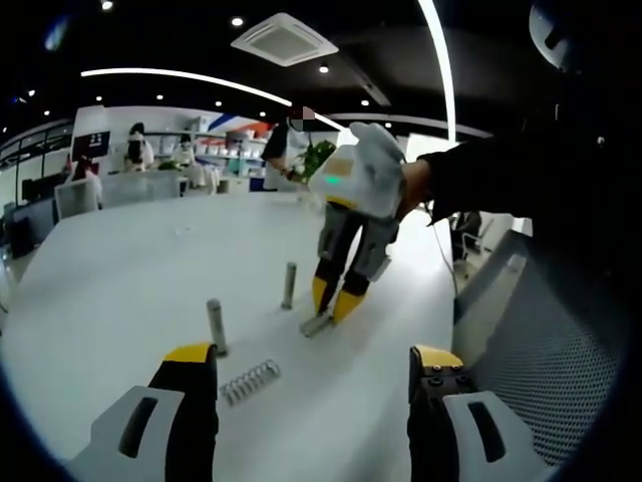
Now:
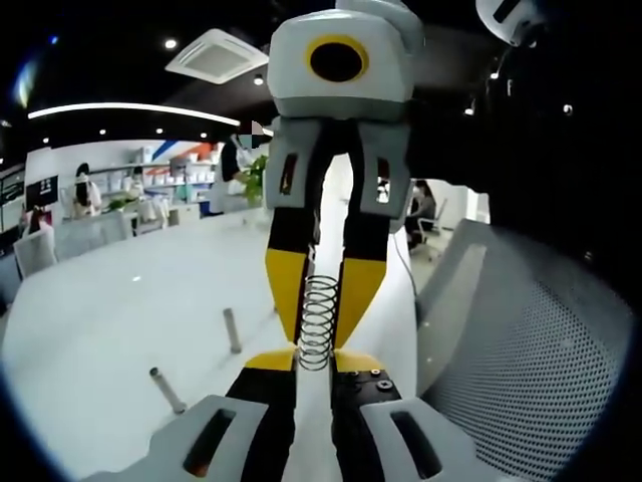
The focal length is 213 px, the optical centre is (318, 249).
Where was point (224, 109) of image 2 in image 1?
[286, 92]
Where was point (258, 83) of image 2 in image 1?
[323, 71]
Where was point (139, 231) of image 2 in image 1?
[187, 194]
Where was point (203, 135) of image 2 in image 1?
[262, 113]
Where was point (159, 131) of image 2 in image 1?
[218, 103]
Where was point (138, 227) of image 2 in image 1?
[187, 190]
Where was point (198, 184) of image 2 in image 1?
[251, 160]
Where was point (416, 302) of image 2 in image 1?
[456, 300]
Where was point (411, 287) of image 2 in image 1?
[452, 288]
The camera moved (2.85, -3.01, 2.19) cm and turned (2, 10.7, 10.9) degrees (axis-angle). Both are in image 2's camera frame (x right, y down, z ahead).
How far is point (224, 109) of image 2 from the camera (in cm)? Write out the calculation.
Same point in image 1: (286, 92)
Lens distortion: too large to triangulate
Estimated depth ≈ 330.9 cm
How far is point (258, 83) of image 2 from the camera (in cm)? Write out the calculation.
Same point in image 1: (323, 71)
Lens distortion: too large to triangulate
Estimated depth ≈ 270.9 cm
